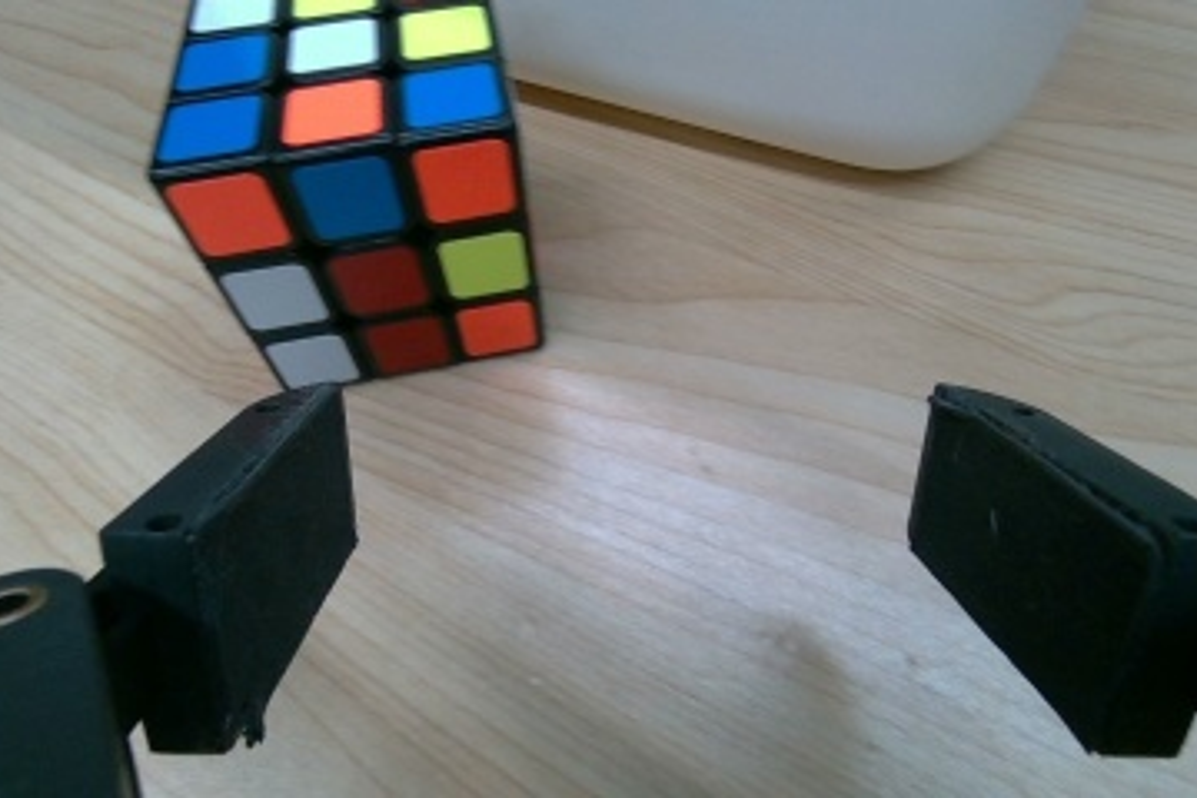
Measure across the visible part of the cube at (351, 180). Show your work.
Physical size ≈ 5.5 cm
Opposite edges: (165, 205), (521, 158)
Size in the image = √((521 - 165)² + (205 - 158)²) = 359 px
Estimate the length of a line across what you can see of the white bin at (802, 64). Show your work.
Physical size ≈ 11.4 cm
Opposite edges: (550, 86), (1035, 86)
Size in the image = 1035 - 550 = 485 px
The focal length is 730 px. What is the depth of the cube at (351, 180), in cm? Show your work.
Distance from the camera = focal length × physical size / size in the image = 730 × 5.5 / 359 = 11.2 cm
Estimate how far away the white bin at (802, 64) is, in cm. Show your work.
Distance from the camera = focal length × physical size / size in the image = 730 × 11.4 / 485 = 17.2 cm
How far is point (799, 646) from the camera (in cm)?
11.9
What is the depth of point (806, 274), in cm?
16.5
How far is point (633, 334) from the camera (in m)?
0.16
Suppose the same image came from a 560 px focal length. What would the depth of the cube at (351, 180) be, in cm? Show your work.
Distance from the camera = focal length × physical size / size in the image = 560 × 5.5 / 359 = 8.6 cm
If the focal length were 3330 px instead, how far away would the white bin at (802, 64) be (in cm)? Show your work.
Distance from the camera = focal length × physical size / size in the image = 3330 × 11.4 / 485 = 78.3 cm
